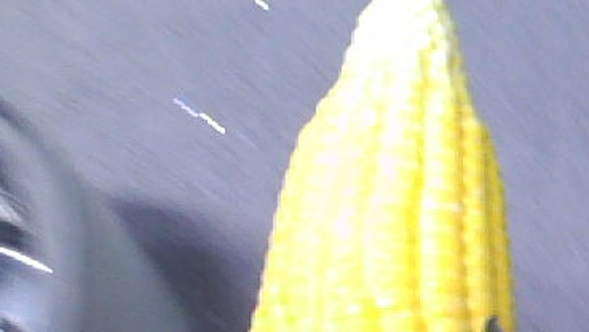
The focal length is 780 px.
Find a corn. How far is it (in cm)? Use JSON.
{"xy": [388, 270], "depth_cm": 10.7}
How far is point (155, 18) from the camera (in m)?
0.51
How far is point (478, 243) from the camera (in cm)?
11.7
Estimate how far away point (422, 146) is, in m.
0.12
